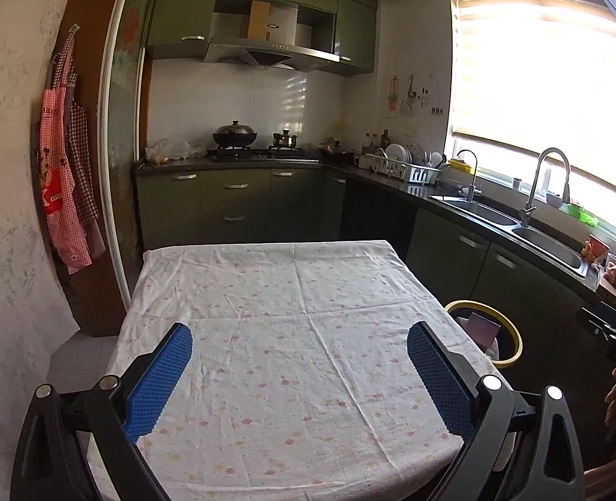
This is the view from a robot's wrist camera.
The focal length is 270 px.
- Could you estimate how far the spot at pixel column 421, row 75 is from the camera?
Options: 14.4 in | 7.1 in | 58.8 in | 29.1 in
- 58.8 in
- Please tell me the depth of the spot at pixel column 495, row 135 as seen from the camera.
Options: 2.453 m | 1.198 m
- 1.198 m
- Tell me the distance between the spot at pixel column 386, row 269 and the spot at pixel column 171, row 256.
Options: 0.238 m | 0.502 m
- 0.502 m
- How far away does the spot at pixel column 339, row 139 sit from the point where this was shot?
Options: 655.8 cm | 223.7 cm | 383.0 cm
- 223.7 cm
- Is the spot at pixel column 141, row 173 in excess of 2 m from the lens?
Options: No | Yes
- No
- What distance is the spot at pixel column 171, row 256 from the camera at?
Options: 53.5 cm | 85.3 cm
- 53.5 cm
